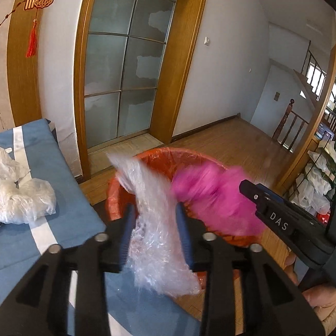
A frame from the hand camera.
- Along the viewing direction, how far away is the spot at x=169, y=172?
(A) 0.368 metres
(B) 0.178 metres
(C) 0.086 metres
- A
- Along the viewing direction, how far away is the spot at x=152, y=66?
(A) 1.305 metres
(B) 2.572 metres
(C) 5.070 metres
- A
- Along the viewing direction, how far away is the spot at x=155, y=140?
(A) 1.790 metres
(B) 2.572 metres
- A
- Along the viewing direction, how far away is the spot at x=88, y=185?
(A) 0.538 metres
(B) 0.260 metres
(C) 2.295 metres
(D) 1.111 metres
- D
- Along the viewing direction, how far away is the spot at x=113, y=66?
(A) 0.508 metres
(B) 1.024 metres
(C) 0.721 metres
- B
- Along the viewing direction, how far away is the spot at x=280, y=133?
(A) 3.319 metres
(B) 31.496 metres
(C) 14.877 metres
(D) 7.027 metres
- A
